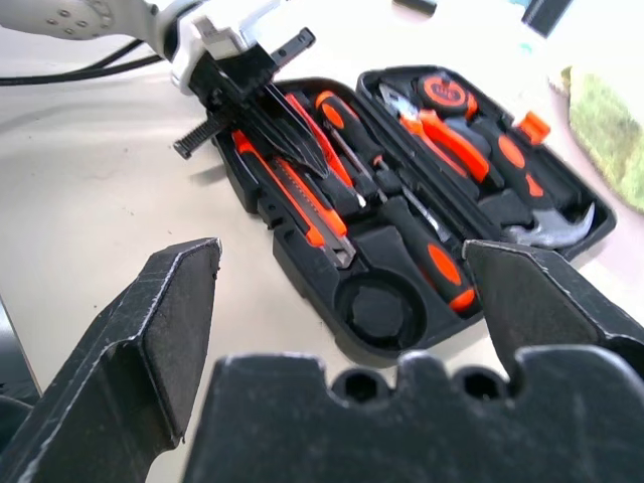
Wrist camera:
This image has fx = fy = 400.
The photo places the surface at (514, 196) at a depth of 33 centimetres.
In this image, the depth of the surface at (189, 286) is roughly 8 centimetres.
The surface at (619, 57) appears at a camera distance of 47 centimetres.
Seen from the camera, of the surface at (603, 139) and the surface at (356, 355) the further one is the surface at (603, 139).
From the surface at (317, 309) to the surface at (496, 246) it is 16 centimetres.
The distance from the camera to the surface at (496, 246) is 9 centimetres.
The surface at (317, 309) appears at a camera distance of 24 centimetres.
The Euclidean distance from the surface at (619, 57) to the surface at (189, 286) measures 59 centimetres.
